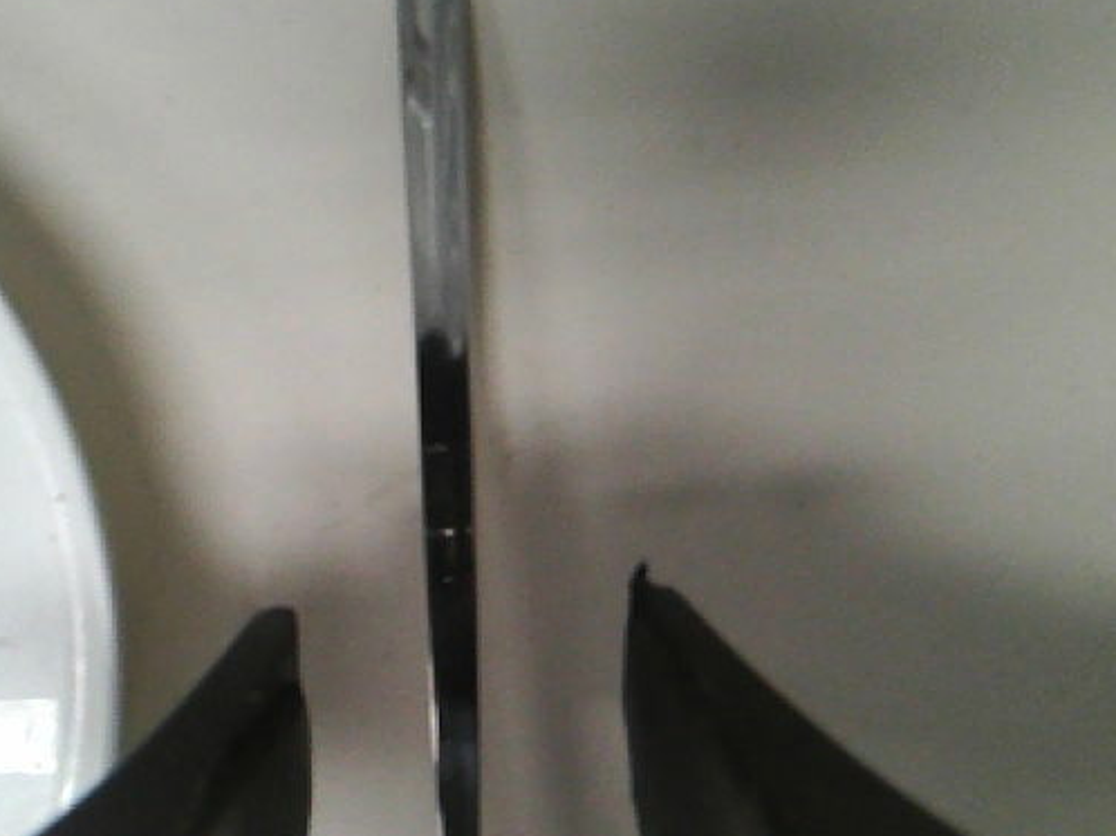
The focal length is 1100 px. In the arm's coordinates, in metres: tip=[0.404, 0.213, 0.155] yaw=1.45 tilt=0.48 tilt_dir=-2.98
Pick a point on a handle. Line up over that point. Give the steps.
Handle: at (442, 382)
Going straight down, the gripper lands at: (505, 641)
Error right in the picture ≈ -0.007 m
Error up in the picture ≈ 0.034 m
Picture right, in the arm's axes = (cos(yaw), sin(yaw)) = (cos(1.45), sin(1.45)) = (0.121, 0.993)
Picture up, in the arm's axes = (-sin(yaw), cos(yaw)) = (-0.993, 0.121)
Move = error right × picture right + error up × picture up = -0.007 × (0.121, 0.993) + 0.034 × (-0.993, 0.121) = (-0.035, -0.003) m
Goal = tip + move = (0.404, 0.213) + (-0.035, -0.003) = (0.369, 0.210) m
Distance to move = √((-0.035)² + (-0.003)²) = 0.035 m
Lined up to begin with (within 0.02 m)? 0.035 ≥ 0.02, so no
